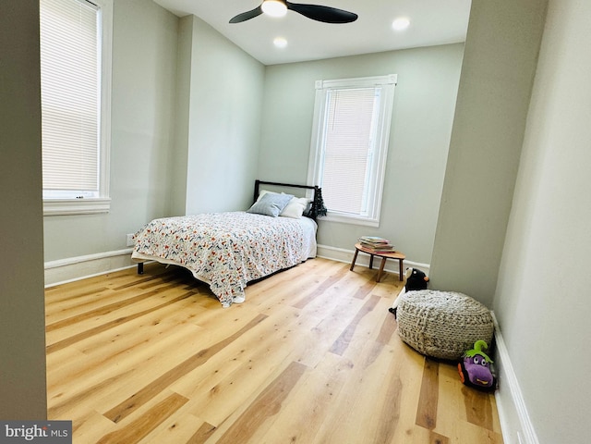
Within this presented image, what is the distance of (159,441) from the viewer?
1.15 metres

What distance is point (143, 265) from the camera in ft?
10.6

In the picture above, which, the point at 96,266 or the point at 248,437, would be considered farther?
the point at 96,266

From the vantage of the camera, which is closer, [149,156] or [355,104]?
[149,156]

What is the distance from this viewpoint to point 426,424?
1336 mm

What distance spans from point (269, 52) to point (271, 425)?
13.9 feet

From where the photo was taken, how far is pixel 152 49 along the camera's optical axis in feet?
10.2

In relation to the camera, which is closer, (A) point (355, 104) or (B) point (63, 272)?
(B) point (63, 272)

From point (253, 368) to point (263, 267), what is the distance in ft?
4.56

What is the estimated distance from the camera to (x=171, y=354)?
172cm

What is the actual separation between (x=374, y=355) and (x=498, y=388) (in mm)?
661

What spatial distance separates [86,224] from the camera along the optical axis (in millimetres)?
2766

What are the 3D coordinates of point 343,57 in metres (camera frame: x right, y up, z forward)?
(0.65, 2.23, 3.97)

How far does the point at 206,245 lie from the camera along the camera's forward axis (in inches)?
101

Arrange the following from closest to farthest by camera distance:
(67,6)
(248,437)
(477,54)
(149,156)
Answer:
(248,437)
(477,54)
(67,6)
(149,156)

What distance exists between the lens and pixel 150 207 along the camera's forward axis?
11.0ft

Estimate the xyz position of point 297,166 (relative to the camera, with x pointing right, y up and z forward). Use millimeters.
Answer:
(35, 827, 4395)

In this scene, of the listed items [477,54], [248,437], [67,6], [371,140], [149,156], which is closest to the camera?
[248,437]

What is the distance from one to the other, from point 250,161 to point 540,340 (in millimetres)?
4056

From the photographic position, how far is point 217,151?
3.89m

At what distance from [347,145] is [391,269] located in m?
1.79

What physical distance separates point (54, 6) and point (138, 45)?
71 centimetres

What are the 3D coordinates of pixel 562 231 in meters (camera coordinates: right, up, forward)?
(1.03, -0.04, 1.13)
